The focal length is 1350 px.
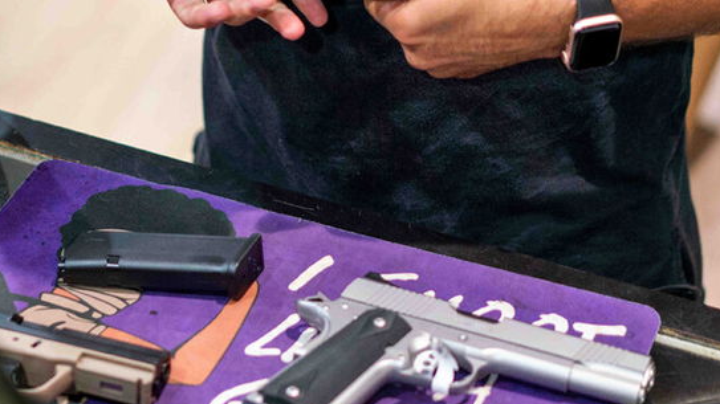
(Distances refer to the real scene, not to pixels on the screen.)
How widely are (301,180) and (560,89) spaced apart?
0.97ft

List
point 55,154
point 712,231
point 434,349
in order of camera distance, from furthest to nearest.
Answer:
point 712,231 > point 55,154 > point 434,349

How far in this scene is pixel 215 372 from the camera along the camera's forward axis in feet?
3.61

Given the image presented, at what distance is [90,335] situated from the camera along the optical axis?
1.10 m

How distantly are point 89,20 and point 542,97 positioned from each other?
218 centimetres

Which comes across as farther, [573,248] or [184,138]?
[184,138]

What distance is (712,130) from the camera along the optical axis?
3.08 metres

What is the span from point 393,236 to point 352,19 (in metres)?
0.23

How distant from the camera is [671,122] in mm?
1441

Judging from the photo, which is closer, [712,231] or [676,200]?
[676,200]

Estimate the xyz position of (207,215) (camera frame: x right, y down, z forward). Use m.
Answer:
(-0.14, 0.01, 1.28)

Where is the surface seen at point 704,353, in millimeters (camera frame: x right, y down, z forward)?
(286, 125, 1173)

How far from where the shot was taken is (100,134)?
2.97 m

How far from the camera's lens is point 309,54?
1.38m

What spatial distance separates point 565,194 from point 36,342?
575 millimetres

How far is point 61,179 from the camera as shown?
1305mm

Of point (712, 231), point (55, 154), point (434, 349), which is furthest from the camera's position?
point (712, 231)

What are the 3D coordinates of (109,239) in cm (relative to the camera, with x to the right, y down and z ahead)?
(-22, 3, 119)

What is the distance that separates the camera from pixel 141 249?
46.4 inches

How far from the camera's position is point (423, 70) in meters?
1.33

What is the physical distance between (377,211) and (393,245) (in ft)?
0.66

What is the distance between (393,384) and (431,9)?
344mm

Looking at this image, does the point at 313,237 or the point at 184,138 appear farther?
the point at 184,138
